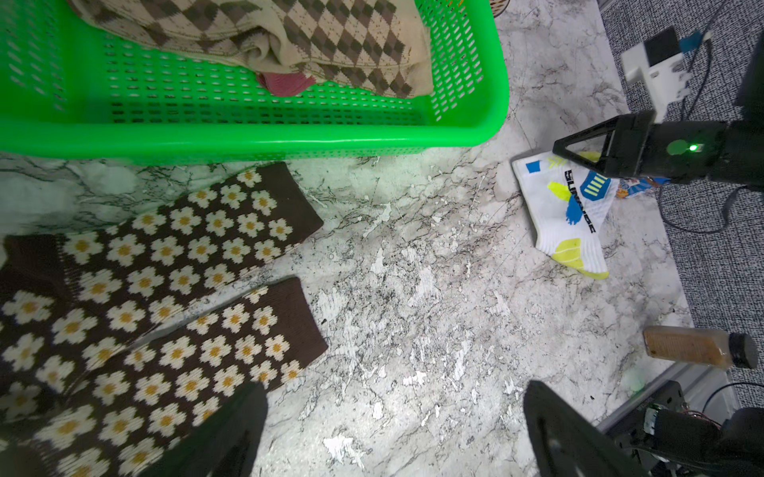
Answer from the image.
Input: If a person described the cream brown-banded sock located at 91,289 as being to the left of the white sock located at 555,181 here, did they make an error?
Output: no
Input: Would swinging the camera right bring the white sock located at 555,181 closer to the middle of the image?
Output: yes
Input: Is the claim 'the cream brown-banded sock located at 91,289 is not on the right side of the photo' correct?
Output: yes
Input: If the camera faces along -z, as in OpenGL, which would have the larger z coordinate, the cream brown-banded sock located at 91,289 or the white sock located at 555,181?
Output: the cream brown-banded sock
